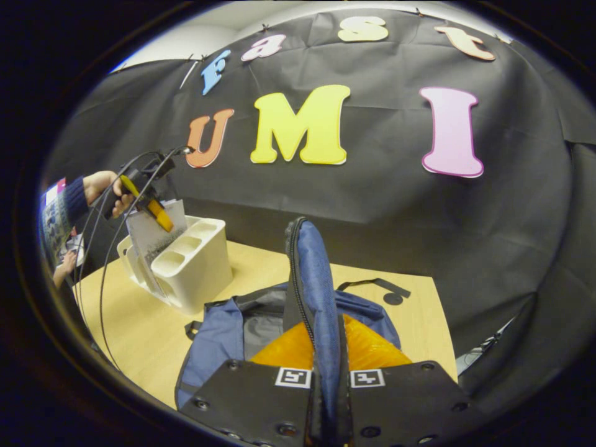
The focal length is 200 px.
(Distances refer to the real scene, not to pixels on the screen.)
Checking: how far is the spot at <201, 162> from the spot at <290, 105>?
469 millimetres
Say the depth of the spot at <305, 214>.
647 millimetres
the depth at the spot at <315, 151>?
583 millimetres
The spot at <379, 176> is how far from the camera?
503 millimetres
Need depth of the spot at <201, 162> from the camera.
798 millimetres
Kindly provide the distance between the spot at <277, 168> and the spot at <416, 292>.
616 millimetres
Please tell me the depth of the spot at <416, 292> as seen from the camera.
476 millimetres
